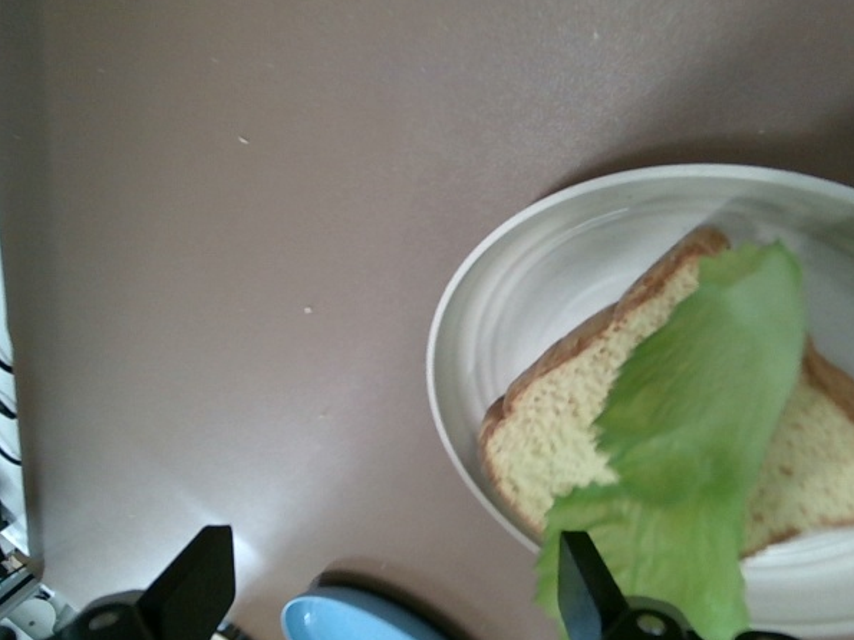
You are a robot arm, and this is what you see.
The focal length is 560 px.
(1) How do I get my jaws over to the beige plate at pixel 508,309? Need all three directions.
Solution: Right: 3.9 cm, up: 6.5 cm, forward: 6.2 cm
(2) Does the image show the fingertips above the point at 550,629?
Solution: Yes
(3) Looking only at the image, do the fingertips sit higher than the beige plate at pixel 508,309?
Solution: No
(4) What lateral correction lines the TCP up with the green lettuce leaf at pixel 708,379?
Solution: Right: 8.5 cm
